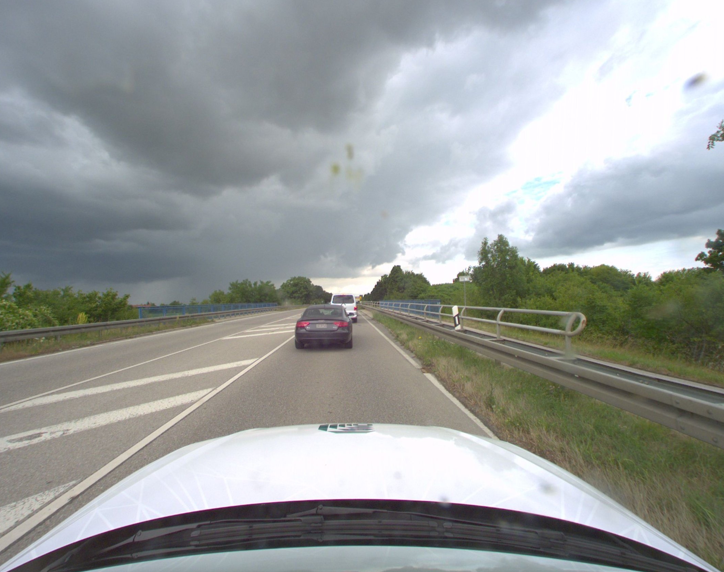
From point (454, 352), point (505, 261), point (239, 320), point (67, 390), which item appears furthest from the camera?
point (239, 320)

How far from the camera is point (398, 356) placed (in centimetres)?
888

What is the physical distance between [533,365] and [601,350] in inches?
197

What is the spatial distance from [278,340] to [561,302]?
1051 centimetres

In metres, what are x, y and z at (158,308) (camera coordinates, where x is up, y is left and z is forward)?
(-1.31, 12.19, 18.96)

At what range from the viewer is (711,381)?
5.73 metres

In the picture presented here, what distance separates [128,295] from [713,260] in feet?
150

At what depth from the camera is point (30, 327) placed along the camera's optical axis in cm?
1097

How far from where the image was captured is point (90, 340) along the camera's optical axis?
11.5 m

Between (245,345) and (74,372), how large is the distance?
4.90m

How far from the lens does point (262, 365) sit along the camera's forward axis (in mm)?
7716

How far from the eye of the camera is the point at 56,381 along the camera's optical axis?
6097 mm

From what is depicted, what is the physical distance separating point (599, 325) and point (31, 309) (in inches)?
840

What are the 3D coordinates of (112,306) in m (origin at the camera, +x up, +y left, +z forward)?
(-1.13, 14.18, 17.79)

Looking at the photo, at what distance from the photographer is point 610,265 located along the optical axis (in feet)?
252

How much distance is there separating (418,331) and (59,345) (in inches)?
485

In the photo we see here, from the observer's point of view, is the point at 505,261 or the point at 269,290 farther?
the point at 269,290

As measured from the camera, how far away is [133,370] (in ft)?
23.2

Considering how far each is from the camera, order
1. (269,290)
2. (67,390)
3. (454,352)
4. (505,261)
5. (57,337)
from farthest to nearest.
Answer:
(269,290)
(505,261)
(57,337)
(454,352)
(67,390)

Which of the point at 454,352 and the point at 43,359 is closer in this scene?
the point at 454,352

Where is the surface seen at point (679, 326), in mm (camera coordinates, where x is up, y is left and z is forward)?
(-1064, -8357, 9331)

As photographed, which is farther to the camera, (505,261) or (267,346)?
(505,261)

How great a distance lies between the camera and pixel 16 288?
47.0ft
